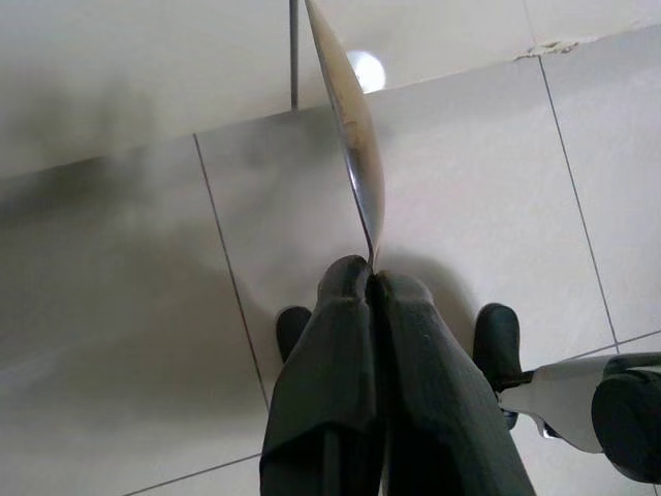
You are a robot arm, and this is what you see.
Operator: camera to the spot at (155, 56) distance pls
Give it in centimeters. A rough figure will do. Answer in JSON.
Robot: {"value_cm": 35}
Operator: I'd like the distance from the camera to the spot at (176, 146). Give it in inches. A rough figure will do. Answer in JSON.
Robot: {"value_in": 25}
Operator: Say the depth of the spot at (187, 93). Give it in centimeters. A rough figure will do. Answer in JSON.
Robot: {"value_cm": 43}
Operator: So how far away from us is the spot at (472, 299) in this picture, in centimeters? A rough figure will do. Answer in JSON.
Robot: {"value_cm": 69}
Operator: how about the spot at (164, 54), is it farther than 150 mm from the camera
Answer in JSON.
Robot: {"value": true}
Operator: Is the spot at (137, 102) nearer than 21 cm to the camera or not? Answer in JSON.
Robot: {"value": false}
